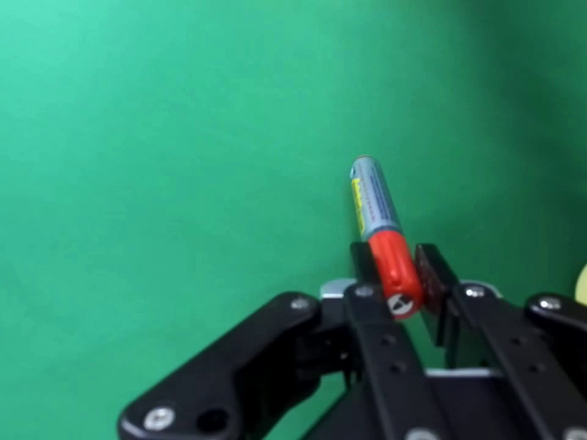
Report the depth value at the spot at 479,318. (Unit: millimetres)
109 millimetres
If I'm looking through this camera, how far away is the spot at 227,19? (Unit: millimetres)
384 millimetres
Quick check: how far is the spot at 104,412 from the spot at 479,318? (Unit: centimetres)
21.6 centimetres
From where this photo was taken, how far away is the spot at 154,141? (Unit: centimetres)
32.5 centimetres
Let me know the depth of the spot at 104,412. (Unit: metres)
0.246 metres
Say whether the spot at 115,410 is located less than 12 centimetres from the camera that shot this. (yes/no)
No
